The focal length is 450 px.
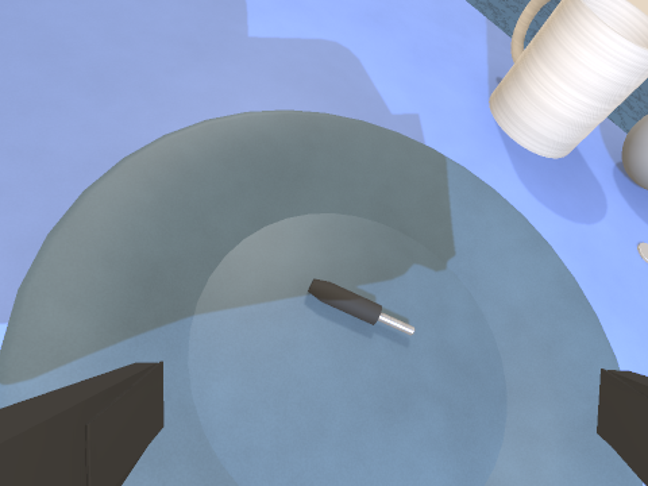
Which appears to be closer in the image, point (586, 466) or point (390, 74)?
point (586, 466)

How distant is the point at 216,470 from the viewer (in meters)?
0.15

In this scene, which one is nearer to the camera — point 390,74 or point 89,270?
point 89,270

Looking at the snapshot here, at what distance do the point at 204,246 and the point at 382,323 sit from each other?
0.08 m

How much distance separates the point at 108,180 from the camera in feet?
0.58

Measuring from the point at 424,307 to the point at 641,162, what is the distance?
0.24 metres

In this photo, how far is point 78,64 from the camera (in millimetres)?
237

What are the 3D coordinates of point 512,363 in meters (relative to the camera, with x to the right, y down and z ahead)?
(0.090, 0.057, 0.211)

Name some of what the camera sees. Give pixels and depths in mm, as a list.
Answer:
- mug (574, 72): 284 mm
- plate (301, 367): 180 mm
- plug (354, 305): 193 mm

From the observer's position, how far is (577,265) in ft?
0.90

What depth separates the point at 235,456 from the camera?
0.16m

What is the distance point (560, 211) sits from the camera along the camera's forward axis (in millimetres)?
302

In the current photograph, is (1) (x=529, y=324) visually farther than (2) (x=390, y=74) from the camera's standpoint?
No

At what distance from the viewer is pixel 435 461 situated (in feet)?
0.58

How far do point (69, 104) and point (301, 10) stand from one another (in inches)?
7.36

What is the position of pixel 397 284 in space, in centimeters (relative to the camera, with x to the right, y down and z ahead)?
(3.6, 2.0, 21.8)

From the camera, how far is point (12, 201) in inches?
7.32

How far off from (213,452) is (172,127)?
0.510 feet
